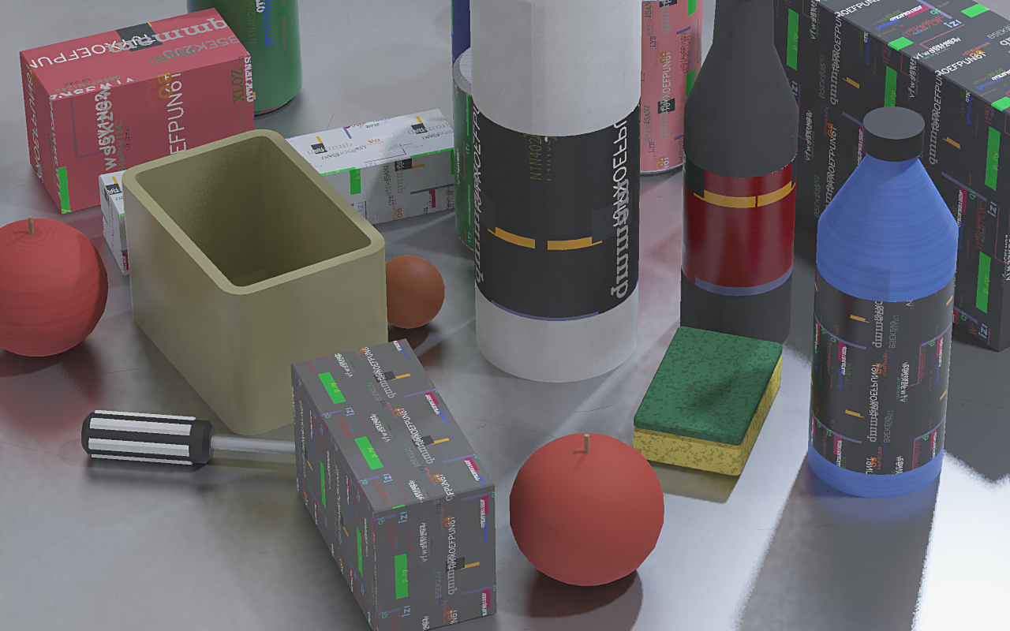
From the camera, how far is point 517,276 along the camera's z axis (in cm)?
198.2

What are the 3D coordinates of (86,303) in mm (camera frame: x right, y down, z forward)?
(-223, -7, 2009)

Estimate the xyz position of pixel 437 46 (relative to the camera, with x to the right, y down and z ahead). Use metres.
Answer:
(-0.041, -0.164, 2.302)

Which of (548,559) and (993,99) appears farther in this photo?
(993,99)

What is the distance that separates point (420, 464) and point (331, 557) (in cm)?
9.8

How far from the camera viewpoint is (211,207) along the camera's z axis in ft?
6.76

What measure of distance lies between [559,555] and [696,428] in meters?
0.14

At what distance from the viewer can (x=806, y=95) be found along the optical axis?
2086 mm

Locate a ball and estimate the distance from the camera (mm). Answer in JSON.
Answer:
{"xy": [413, 291], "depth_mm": 2031}

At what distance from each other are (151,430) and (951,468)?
1.354 ft

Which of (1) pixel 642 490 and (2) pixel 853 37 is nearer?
(1) pixel 642 490

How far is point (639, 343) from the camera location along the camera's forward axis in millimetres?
2043

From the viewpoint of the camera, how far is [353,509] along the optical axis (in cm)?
183.1

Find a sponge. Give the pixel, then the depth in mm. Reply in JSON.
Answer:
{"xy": [708, 401], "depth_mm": 1955}

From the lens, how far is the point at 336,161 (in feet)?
6.96

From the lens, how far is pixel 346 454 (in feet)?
6.00

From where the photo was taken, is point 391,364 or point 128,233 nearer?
point 391,364

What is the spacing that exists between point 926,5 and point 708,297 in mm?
201

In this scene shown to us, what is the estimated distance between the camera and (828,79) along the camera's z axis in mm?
2065
